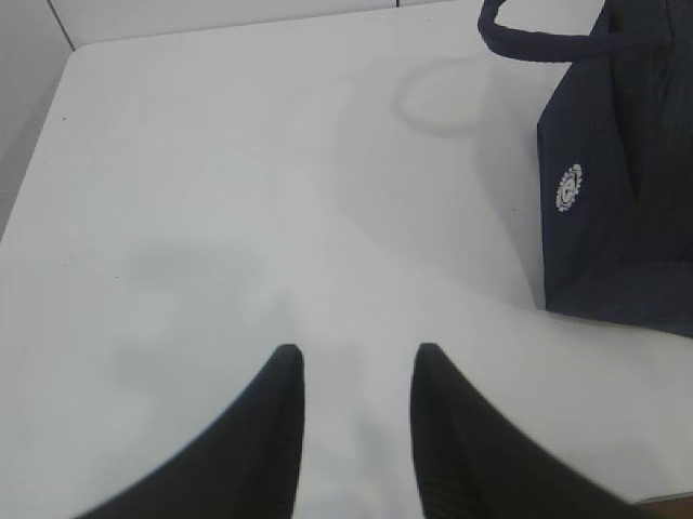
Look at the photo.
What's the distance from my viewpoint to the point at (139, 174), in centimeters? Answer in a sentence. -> From where the picture was taken, the point at (139, 174) is about 50.7 centimeters away.
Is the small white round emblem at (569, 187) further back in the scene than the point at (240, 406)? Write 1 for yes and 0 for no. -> 1
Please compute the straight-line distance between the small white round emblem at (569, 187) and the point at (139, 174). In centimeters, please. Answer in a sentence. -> As the crow flies, the small white round emblem at (569, 187) to the point at (139, 174) is 37.7 centimeters.
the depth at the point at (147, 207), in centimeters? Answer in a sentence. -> Measured from the camera, the point at (147, 207) is 48.2 centimeters away.
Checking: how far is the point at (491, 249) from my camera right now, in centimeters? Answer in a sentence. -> The estimated depth of the point at (491, 249) from the camera is 43.2 centimeters.
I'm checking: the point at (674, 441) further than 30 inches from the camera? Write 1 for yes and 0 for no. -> 0
